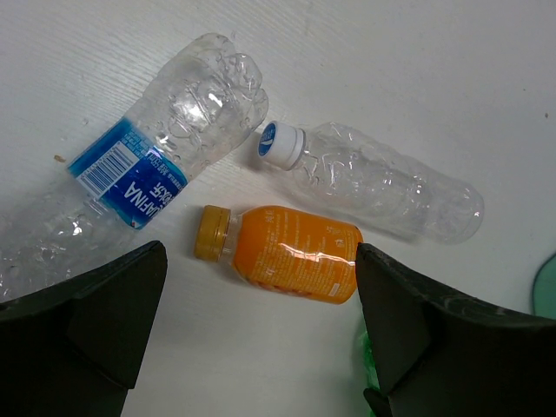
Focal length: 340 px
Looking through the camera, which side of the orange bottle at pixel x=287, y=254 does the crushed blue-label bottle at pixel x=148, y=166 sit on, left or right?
left
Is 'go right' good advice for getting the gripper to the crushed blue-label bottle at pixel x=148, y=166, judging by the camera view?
no
